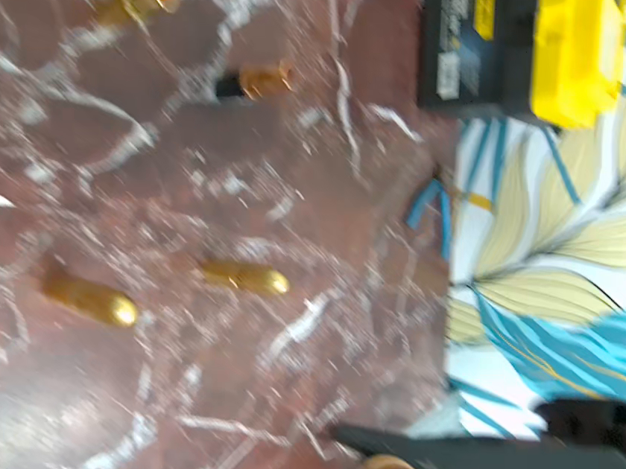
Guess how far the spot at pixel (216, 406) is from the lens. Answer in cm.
Around 39.1 centimeters.
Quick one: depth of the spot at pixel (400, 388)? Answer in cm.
Around 66.6 centimeters.
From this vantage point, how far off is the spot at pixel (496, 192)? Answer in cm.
Around 79.7 centimeters.
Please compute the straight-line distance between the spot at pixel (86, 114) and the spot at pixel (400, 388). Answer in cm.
Around 51.9 centimeters.
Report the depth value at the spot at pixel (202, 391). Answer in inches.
Around 14.9 inches.
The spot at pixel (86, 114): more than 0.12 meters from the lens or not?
Yes.
